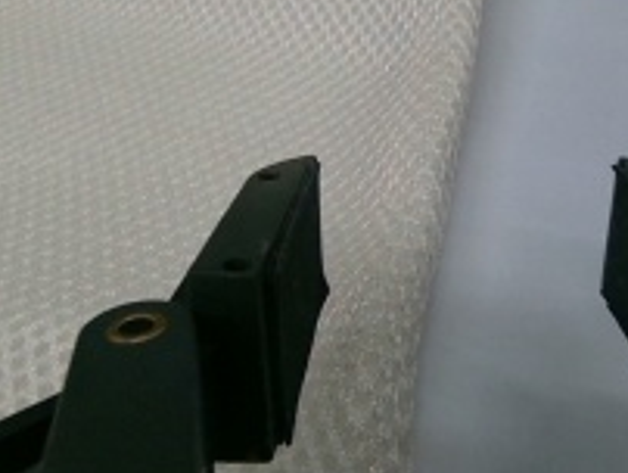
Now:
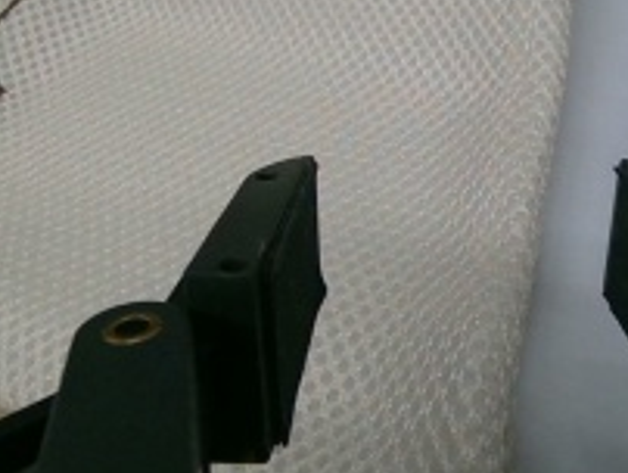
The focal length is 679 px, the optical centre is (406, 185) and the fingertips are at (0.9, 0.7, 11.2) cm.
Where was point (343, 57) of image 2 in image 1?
[250, 35]
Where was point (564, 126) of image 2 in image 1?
[471, 115]
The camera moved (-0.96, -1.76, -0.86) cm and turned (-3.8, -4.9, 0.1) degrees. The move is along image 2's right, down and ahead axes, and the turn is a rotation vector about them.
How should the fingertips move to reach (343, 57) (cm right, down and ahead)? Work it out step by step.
In image 1: (250, 35)
Lens distortion: small
Without the rotation = (250, 35) rotated by (3.8, 4.9, -0.1) degrees = (308, -10)
Parallax in y = -10 - 57 = -67 px
Pixels from centre = -10 - 185 = -195 px
Depth = (focal length * move down - pixels from centre * move ahead) / parallax = (679 * (-1.76) - (-195) * (-0.86)) / (-67) = (-1195.04 - 167.7) / (-67) = -1362.74 / (-67) = 20.3 cm
Right of the camera = (x - centre x) * depth / focal length = (343 - 406) * 20.3 / 679 = -1.9 cm
Down from the camera = (y - centre y) * depth / focal length = (57 - 185) * 20.3 / 679 = -3.8 cm
Offset = (right, down, depth) - fingertips = (-1.9, -3.8, 20.3) - (0.9, 0.7, 11.2) = (-2.8, -4.5, 9.1) cm
Between the fingers? no
